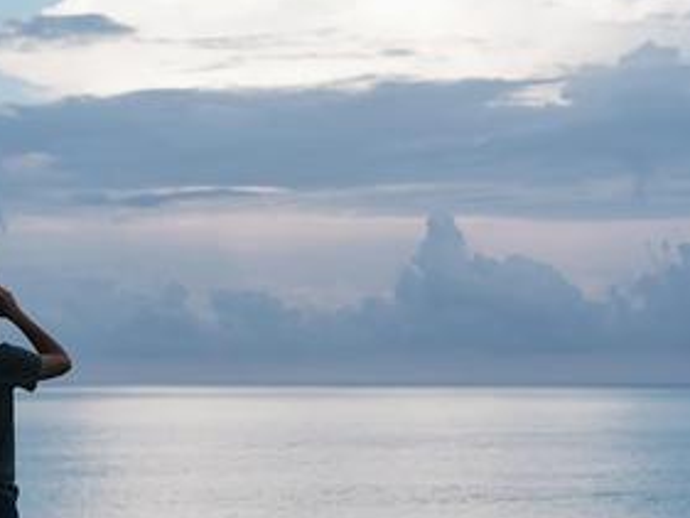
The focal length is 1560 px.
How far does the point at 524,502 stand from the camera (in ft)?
210

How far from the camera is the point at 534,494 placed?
6818 centimetres

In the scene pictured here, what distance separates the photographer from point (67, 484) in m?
75.4

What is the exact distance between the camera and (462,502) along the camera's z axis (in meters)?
64.9

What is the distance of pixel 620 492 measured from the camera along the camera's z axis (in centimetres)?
7040
